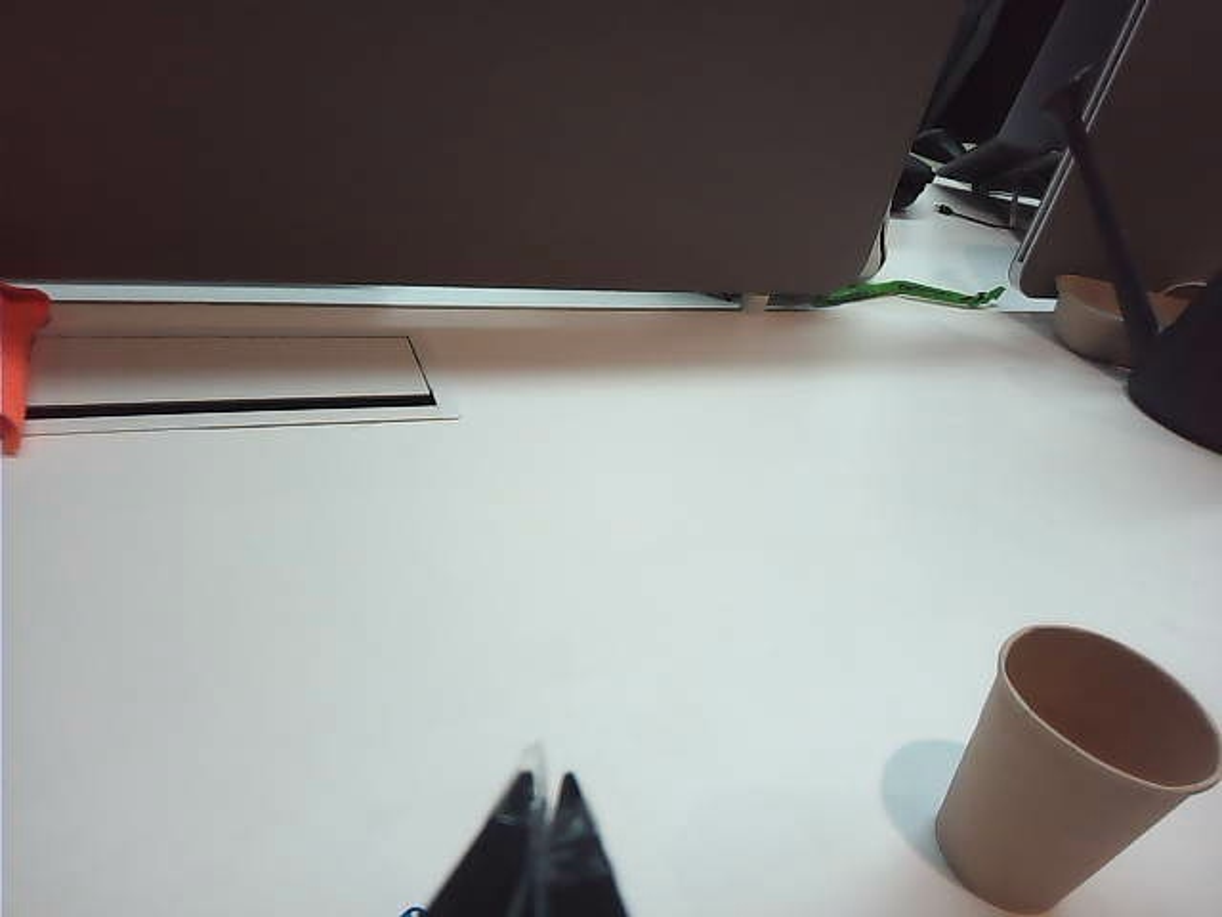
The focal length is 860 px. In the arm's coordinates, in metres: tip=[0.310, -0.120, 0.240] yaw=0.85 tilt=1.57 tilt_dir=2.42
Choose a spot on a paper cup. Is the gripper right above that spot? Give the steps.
Paper cup: pixel (1081, 795)
Going straight down, the gripper lands: below the image
Offset right in the image ≈ 0.179 m
Offset up in the image ≈ 0.136 m
Image right, in the arm's axes = (cos(yaw), sin(yaw)) = (cos(0.85), sin(0.85)) = (0.660, 0.751)
Image up, in the arm's axes = (-sin(yaw), cos(yaw)) = (-0.751, 0.660)
Move = offset right × image right + offset up × image up = 0.179 × (0.660, 0.751) + 0.136 × (-0.751, 0.660) = (0.016, 0.224) m
Goal = tip + move = (0.310, -0.120) + (0.016, 0.224) = (0.326, 0.104) m
Length of the move = √(0.016² + 0.224²) = 0.225 m
Lined up (within 0.02 m)? 0.225 ≥ 0.02, so no
